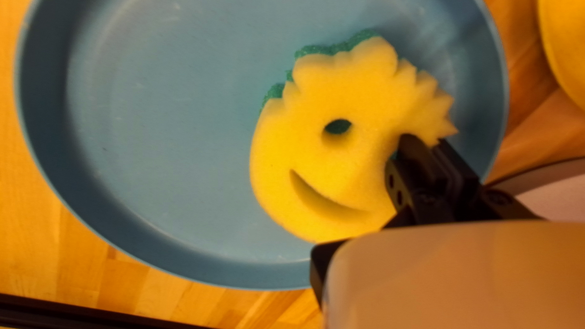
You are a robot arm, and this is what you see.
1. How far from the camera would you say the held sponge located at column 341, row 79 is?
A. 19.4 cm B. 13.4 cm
B
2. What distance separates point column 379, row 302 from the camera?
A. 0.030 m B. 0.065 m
B
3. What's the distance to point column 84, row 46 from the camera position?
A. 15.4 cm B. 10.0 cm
A
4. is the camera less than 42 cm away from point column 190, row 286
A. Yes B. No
A
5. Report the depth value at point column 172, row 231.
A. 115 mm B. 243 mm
B
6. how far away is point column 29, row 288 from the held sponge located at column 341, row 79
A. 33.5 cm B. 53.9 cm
A
